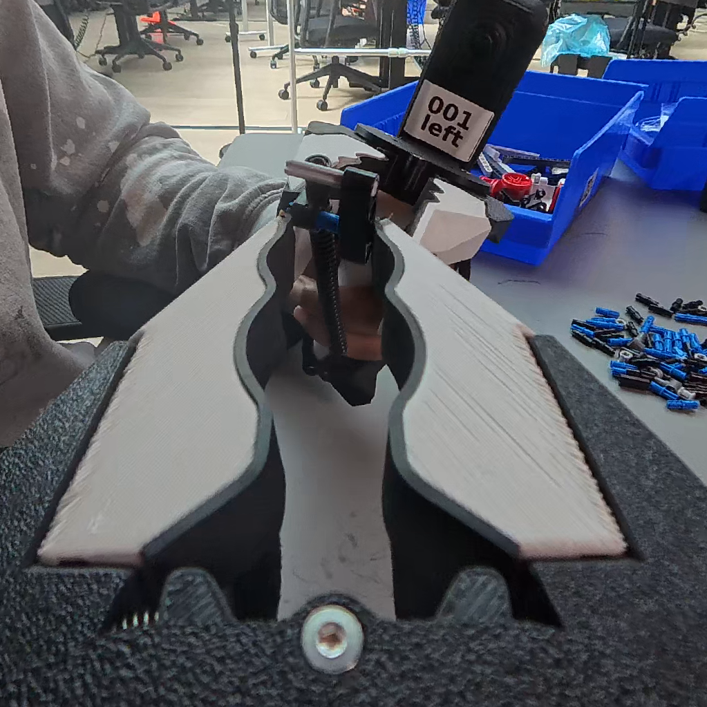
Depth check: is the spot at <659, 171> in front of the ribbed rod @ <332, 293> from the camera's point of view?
no

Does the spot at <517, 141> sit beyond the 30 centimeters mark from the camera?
yes

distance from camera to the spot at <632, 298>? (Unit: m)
0.432 meters

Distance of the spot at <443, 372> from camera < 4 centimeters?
no

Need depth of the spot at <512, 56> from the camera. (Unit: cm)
24.3 centimeters

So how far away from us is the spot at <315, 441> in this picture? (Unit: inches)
12.4 inches

